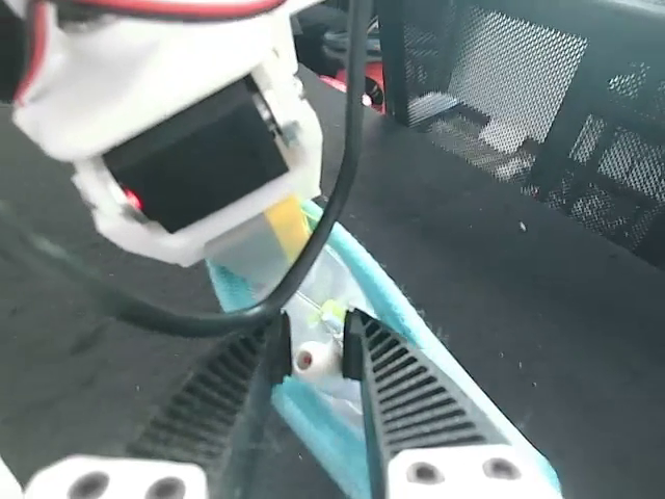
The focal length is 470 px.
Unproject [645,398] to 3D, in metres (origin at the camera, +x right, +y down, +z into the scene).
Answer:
(0.204, 0.099, 0.301)

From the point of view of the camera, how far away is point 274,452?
247mm

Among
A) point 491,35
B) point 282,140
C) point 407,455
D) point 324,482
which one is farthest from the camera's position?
point 491,35

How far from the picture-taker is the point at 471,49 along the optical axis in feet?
1.554

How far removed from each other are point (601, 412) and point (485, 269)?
0.411 ft

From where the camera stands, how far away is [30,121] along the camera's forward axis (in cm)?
9.0

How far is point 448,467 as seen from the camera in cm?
7.6

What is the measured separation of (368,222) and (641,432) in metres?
0.234

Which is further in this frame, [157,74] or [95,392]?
[95,392]

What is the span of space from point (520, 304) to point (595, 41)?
22.3 cm

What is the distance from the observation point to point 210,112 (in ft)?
0.309

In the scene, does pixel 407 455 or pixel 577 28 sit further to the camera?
pixel 577 28

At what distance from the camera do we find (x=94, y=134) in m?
0.090

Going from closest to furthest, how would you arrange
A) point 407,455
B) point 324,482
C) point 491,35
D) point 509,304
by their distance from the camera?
1. point 407,455
2. point 324,482
3. point 509,304
4. point 491,35

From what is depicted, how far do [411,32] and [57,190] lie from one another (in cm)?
38.4

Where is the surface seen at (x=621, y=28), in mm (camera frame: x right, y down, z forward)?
(226, -165, 360)

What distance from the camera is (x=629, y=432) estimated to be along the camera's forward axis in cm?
28.1

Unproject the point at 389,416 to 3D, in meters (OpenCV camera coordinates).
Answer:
(0.012, 0.034, 0.092)

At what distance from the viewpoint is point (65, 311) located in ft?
0.975

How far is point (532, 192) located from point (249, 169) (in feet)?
1.406

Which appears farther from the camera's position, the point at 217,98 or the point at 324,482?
the point at 324,482

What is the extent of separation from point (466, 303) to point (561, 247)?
12.3cm

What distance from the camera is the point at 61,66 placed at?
8.9cm
